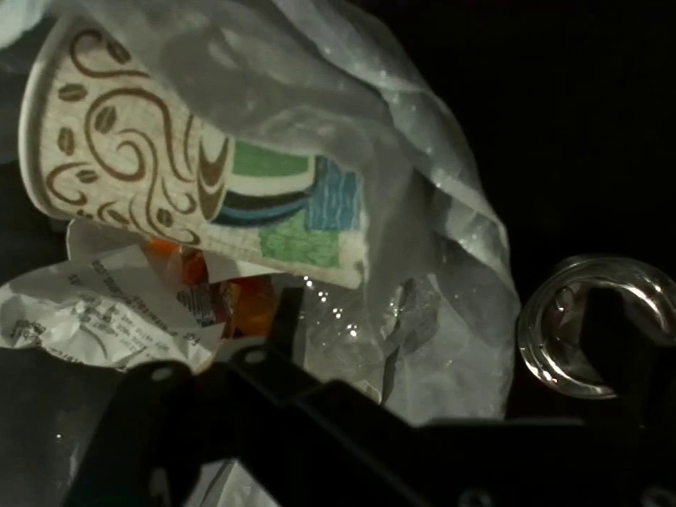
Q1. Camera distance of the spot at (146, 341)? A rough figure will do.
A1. 21cm.

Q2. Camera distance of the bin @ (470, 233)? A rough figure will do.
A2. 15cm.

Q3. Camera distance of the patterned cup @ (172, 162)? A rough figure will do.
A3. 16cm.

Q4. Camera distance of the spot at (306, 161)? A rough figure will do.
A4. 16cm.

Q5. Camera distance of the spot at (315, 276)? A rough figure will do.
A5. 18cm.

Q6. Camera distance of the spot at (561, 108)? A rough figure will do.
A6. 39cm.

